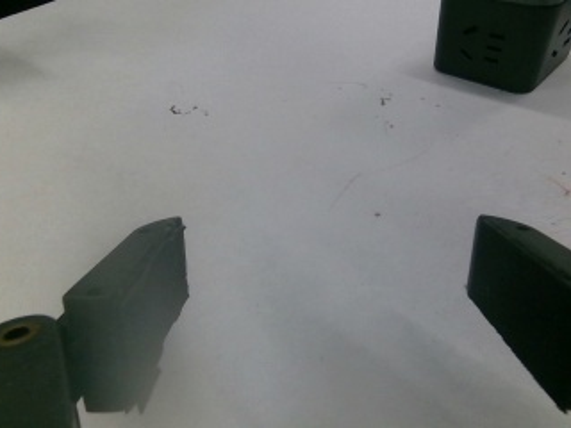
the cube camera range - 19 centimeters.
